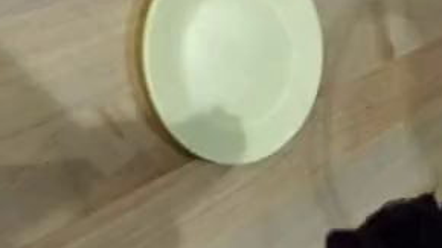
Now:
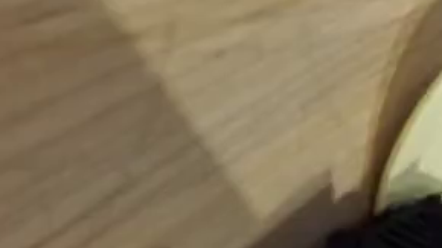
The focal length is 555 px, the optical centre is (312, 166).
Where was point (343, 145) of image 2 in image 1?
[96, 31]
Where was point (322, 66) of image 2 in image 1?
out of view
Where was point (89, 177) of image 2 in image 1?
out of view
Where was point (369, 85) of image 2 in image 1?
out of view
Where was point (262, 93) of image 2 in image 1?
out of view
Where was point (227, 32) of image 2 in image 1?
out of view
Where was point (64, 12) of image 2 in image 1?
out of view
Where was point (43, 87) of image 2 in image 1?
out of view
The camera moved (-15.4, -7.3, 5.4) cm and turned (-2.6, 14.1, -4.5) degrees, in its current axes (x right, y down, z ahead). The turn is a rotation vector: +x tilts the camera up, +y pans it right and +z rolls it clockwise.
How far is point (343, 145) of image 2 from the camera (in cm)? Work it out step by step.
Same point in image 1: (96, 31)
Lens distortion: small
Corrected for the turn = (96, 31) rotated by (2.6, -14.1, 4.5) degrees = (-71, -42)
Shift in x = -71 - 343 = -414 px
Pixels from centre = -71 - 312 = -383 px
Depth = (focal length * move right - pixels from centre * move ahead) / shift = (555 * (-15.4) - (-383) * 5.4) / (-414) = (-8547 - (-2068.2)) / (-414) = -6478.8 / (-414) = 15.6 cm
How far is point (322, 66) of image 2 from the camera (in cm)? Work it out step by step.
Same point in image 1: out of view, so can't triangulate
Depth ≈ 13.6 cm
